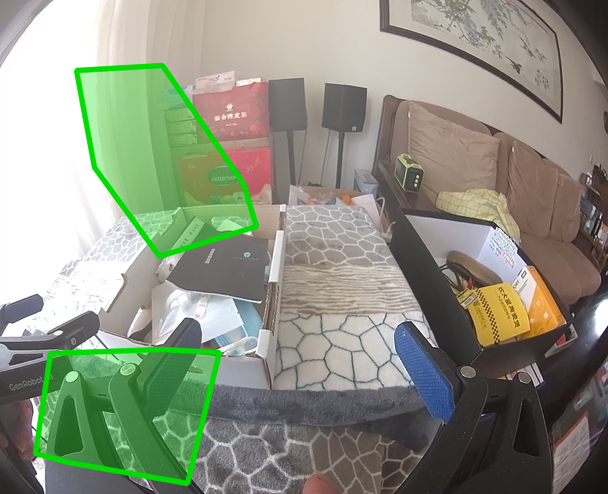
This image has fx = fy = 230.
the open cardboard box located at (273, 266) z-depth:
9.0 in
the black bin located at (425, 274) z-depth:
12.3 in
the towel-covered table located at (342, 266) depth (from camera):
13.1 in
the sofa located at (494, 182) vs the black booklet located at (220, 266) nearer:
The black booklet
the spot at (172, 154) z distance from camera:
29.7 in
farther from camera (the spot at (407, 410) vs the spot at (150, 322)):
The spot at (150, 322)
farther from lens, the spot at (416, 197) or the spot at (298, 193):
The spot at (298, 193)
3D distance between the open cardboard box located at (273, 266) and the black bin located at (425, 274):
9.1 in
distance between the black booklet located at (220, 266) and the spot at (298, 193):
25.4 in
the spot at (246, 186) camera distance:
30.7 in
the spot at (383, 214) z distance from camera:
33.2 in
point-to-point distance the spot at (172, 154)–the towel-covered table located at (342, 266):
31.5 in
